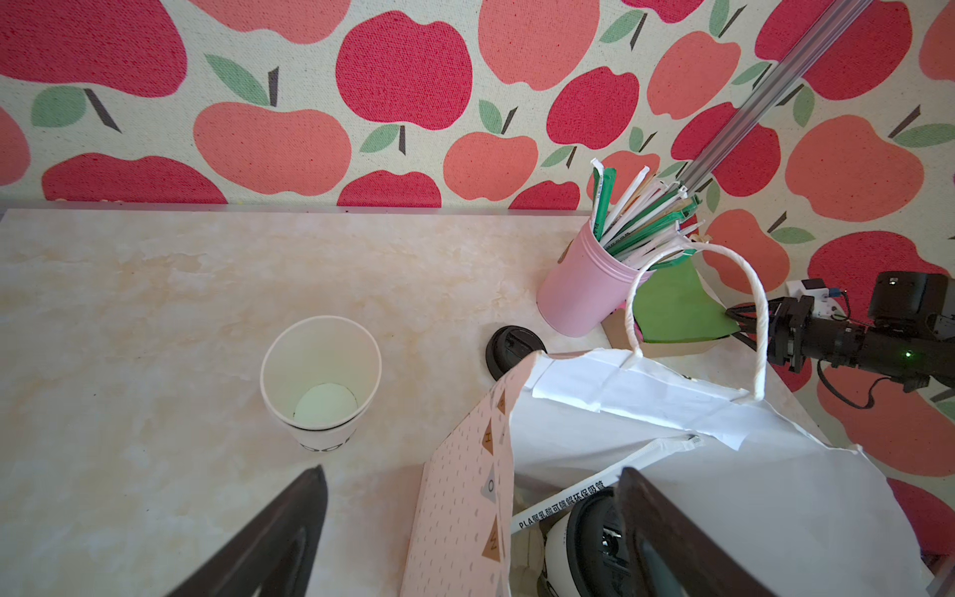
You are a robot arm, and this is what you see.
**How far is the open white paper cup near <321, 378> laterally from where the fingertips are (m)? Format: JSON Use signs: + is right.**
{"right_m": -0.155}

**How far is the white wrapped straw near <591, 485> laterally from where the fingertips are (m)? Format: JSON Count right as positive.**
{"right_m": 0.097}

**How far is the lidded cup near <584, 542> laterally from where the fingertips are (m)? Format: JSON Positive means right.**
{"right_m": 0.085}

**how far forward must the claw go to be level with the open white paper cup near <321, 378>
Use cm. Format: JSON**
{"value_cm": 21.0}

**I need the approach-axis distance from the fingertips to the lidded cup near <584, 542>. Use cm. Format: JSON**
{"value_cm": 8.2}

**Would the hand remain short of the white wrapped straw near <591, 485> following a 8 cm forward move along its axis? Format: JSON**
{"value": true}

